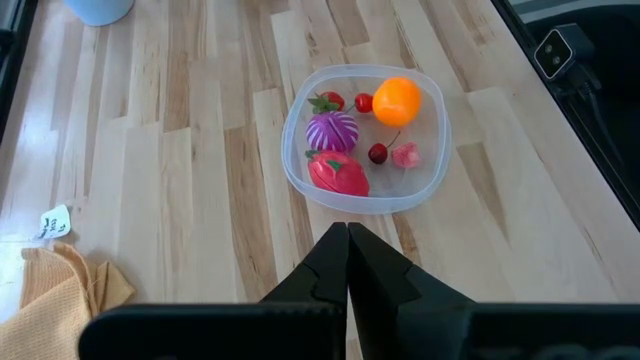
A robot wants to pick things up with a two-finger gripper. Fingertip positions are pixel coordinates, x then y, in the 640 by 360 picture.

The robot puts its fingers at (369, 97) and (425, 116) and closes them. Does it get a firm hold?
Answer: Yes

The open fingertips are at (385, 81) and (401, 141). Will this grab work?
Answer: Yes

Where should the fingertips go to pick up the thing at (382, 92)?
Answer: [[363, 105], [427, 113]]

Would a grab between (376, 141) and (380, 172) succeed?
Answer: Yes

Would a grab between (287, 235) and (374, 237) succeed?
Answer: No

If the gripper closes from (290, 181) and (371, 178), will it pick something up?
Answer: Yes

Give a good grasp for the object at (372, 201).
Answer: [[300, 158], [373, 178]]

